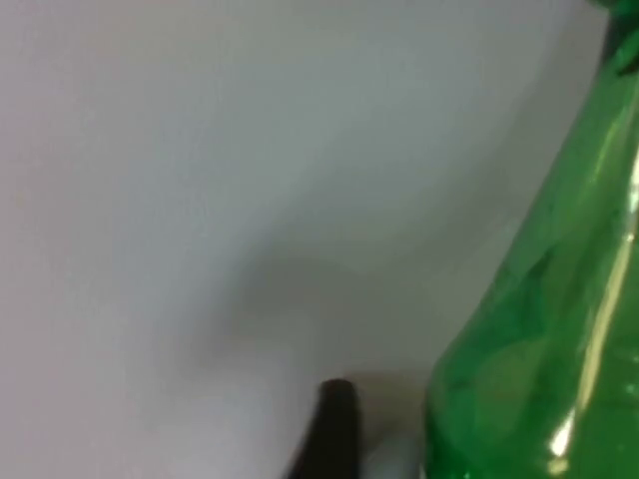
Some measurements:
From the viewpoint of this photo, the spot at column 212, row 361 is 129 mm away.
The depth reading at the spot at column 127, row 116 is 120 mm.
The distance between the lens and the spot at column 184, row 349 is 128 mm.
